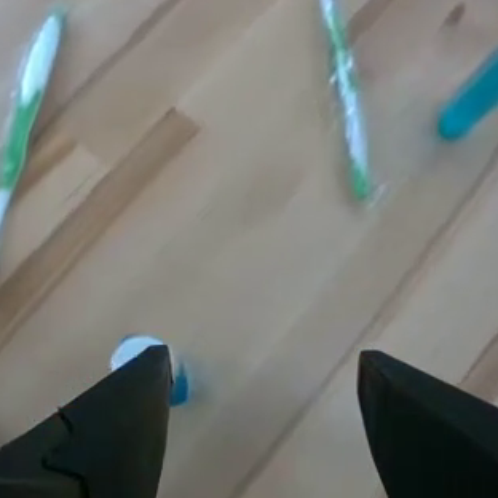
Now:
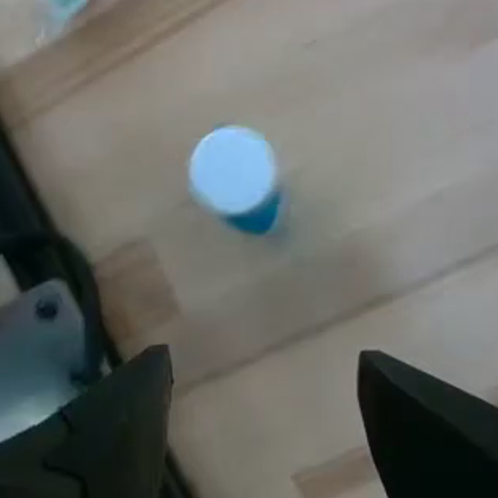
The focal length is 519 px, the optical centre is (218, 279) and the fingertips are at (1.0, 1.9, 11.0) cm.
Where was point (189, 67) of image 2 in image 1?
[83, 300]
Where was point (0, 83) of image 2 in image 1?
out of view
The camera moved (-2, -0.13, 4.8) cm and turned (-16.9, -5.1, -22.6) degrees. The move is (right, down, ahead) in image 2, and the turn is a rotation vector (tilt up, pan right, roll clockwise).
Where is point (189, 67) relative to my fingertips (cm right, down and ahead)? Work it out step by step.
Match in image 1: (83, 300)
Lens distortion: small
Without the rotation = (83, 300) rotated by (16.9, 5.1, 22.6) degrees = (158, 102)
Shift in y = 102 - 67 = 35 px
Pixels from centre = 102 - 279 = -177 px
Depth = (focal length * move down - pixels from centre * move ahead) / shift = (519 * (-0.13) - (-177) * 4.8) / 35 = (-67.47 - (-849.6)) / 35 = 782.13 / 35 = 22.3 cm
Right of the camera = (x - centre x) * depth / focal length = (189 - 218) * 22.3 / 519 = -1.2 cm
Down from the camera = (y - centre y) * depth / focal length = (67 - 279) * 22.3 / 519 = -9.1 cm
Offset = (right, down, depth) - fingertips = (-1.2, -9.1, 22.3) - (1.0, 1.9, 11.0) = (-2.2, -11.0, 11.3) cm
Between the fingers? no
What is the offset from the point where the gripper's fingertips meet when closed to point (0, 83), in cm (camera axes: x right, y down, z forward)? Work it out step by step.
Match in image 1: out of view, so can't triangulate
Depth: about 22.3 cm
Right of the camera = (x - centre x) * depth / focal length = (0 - 218) * 22.3 / 519 = -9.4 cm
Down from the camera = (y - centre y) * depth / focal length = (83 - 279) * 22.3 / 519 = -8.4 cm
Offset = (right, down, depth) - fingertips = (-9.4, -8.4, 22.3) - (1.0, 1.9, 11.0) = (-10.4, -10.3, 11.3) cm
Between the fingers? no
